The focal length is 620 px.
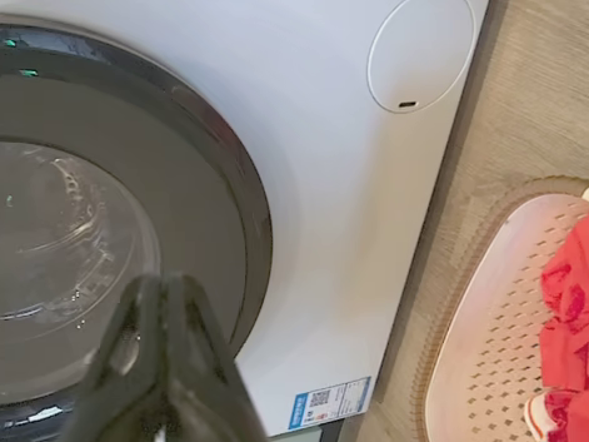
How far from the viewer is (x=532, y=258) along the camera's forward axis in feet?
1.59

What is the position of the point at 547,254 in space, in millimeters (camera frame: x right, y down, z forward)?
(174, 23, 483)

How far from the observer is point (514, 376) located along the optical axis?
56.2 centimetres

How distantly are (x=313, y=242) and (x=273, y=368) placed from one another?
17.4cm

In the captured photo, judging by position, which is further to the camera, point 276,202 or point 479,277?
point 276,202

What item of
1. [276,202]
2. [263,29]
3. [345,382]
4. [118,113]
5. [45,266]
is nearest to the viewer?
[118,113]

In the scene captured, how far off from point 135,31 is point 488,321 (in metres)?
0.36

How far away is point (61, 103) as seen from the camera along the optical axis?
16.48 inches

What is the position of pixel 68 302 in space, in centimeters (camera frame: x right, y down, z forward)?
(-21.9, 8.1, 57.7)

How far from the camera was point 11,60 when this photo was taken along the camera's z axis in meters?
0.38

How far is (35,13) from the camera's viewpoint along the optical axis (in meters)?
0.41

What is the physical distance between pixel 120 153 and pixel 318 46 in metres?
0.19

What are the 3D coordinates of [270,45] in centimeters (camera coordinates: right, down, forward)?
(-2.0, -14.4, 50.7)

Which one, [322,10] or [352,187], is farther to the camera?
[352,187]

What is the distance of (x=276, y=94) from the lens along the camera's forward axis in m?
0.53

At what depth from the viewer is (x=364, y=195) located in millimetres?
641

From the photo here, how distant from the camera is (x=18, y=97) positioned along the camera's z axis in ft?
1.32

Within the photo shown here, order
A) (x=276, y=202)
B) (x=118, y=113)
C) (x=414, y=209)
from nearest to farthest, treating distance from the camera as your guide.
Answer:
(x=118, y=113) < (x=276, y=202) < (x=414, y=209)

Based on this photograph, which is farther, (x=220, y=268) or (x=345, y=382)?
(x=345, y=382)

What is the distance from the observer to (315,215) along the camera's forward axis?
0.63m

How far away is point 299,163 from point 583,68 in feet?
0.79

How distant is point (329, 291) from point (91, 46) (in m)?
0.39

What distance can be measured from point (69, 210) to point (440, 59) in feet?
1.19
